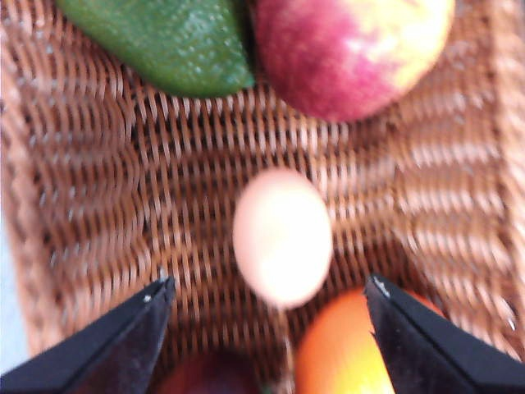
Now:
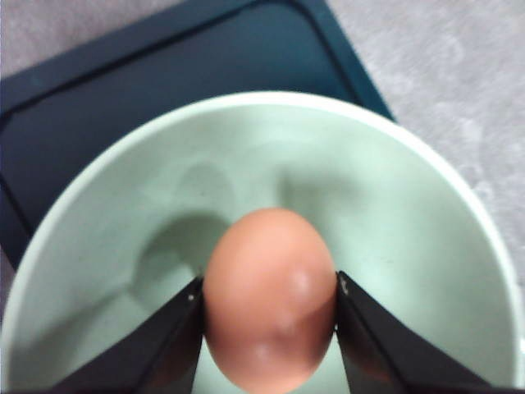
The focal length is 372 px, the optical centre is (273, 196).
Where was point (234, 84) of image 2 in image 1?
out of view
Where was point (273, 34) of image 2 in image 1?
out of view
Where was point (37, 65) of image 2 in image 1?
out of view
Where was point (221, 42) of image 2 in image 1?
out of view
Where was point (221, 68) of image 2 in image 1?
out of view
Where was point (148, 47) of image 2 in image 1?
out of view
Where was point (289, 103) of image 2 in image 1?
out of view
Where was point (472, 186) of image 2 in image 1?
out of view
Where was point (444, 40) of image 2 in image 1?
out of view
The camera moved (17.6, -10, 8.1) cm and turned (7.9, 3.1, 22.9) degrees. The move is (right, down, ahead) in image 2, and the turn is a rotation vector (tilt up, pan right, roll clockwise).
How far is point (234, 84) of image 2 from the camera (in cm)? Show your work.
Match in image 1: out of view, so can't triangulate
Depth by eye ≈ 16.1 cm
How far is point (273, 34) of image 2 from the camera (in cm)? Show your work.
Match in image 1: out of view, so can't triangulate
Depth by eye ≈ 16.6 cm
